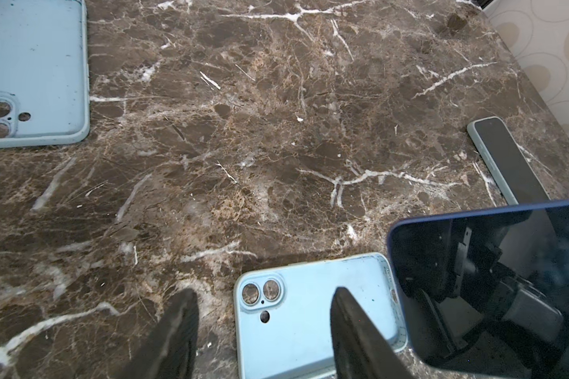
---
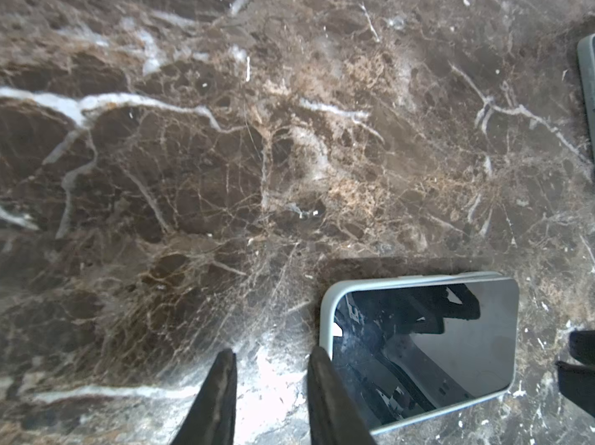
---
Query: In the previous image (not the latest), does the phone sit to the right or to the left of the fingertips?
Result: Right.
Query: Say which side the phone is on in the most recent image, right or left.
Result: Right.
